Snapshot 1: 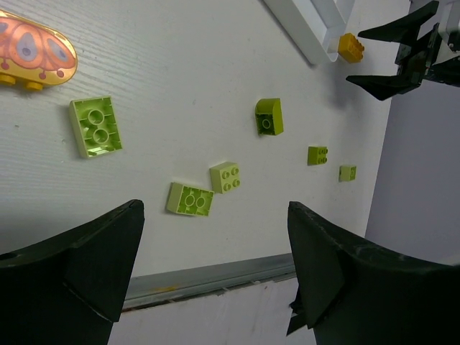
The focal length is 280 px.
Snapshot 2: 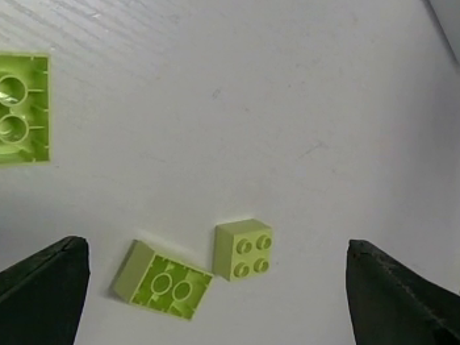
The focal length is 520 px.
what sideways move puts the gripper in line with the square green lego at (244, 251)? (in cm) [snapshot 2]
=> 1.1 cm right
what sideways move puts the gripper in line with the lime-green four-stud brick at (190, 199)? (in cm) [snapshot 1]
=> 3.4 cm left
